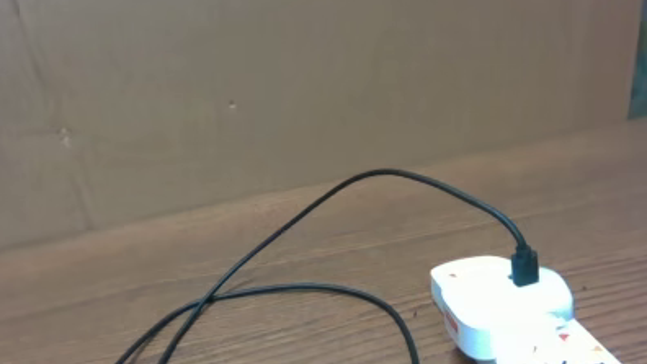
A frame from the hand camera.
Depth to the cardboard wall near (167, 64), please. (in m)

0.567 m.

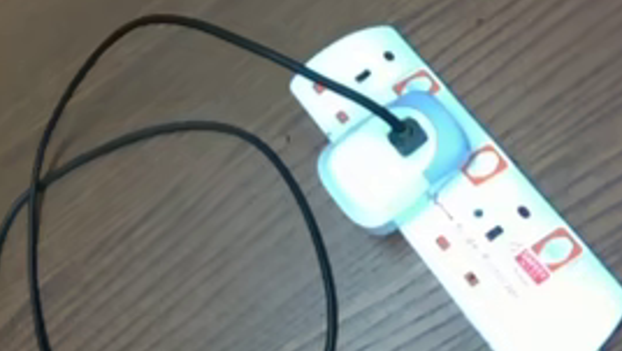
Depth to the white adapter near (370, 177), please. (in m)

0.369 m.

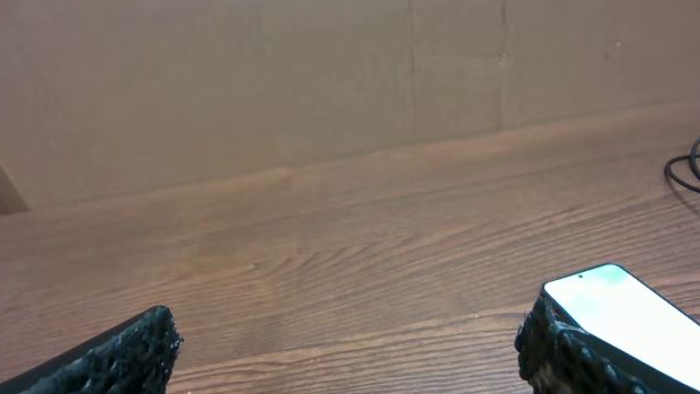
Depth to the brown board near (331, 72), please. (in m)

0.561 m.

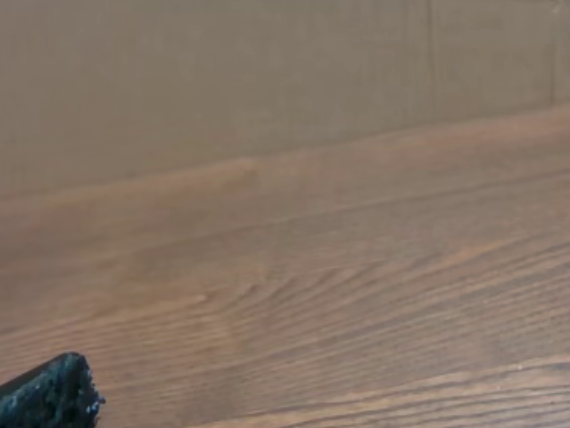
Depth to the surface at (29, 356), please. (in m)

0.394 m.

